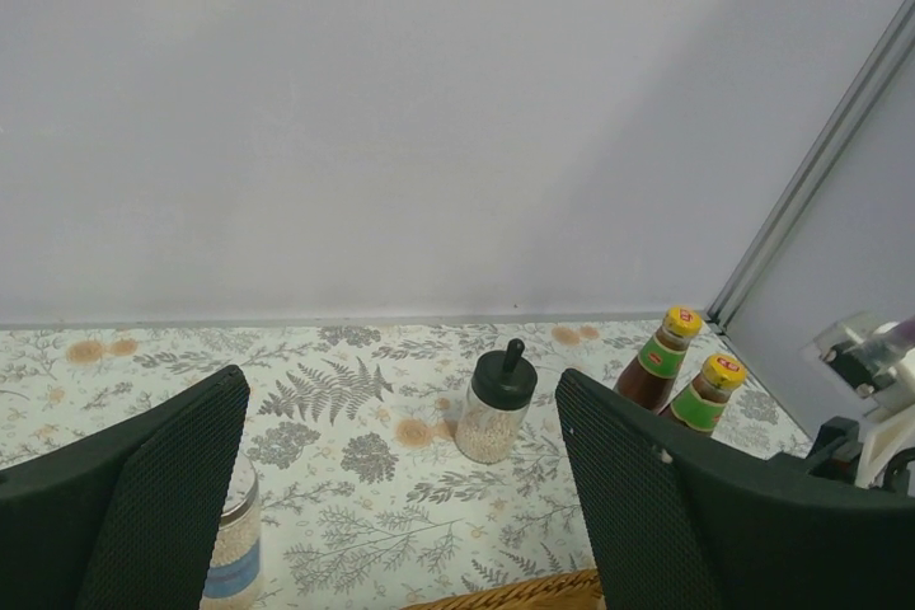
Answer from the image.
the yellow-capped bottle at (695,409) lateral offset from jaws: 254 mm right
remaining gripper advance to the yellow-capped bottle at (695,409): 161 mm
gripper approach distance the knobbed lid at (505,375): 212 mm
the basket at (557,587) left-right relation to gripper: right
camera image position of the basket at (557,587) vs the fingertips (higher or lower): lower
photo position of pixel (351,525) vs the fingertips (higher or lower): lower
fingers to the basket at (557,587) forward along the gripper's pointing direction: 26 mm
